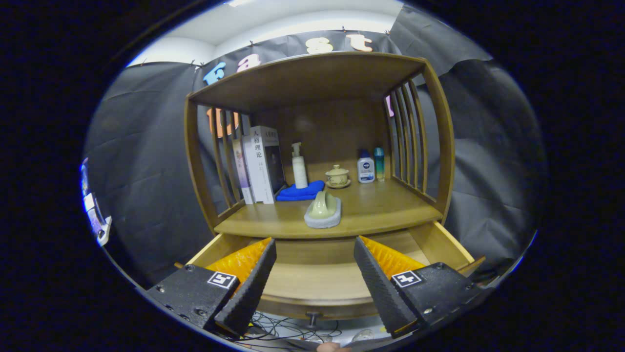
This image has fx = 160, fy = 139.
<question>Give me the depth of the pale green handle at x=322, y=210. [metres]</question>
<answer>0.296 metres or so.</answer>
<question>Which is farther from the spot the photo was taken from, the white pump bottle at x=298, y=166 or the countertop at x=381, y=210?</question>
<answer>I think the white pump bottle.</answer>
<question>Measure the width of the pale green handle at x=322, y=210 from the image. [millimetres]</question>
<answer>Best guess: 70 millimetres.</answer>
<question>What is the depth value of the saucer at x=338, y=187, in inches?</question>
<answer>The saucer at x=338, y=187 sits about 20.9 inches away.</answer>
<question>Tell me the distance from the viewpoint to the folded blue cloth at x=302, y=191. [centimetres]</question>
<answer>It's roughly 48.5 centimetres from the lens.</answer>
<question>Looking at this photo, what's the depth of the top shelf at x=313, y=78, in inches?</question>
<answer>Approximately 12.7 inches.</answer>
